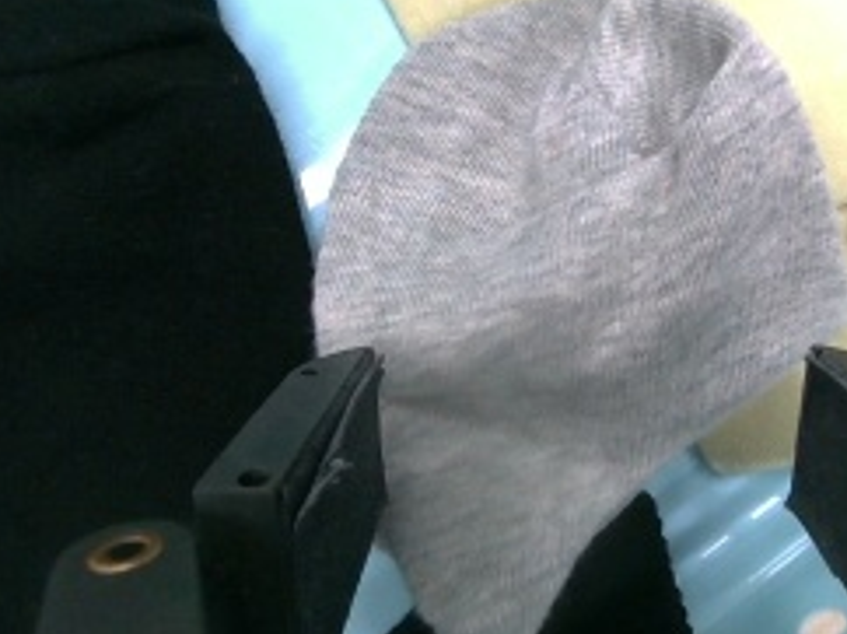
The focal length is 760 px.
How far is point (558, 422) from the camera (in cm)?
9.6
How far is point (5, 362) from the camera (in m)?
0.11
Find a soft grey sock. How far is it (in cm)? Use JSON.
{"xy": [582, 271], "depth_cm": 9.3}
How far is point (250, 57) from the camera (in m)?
0.13
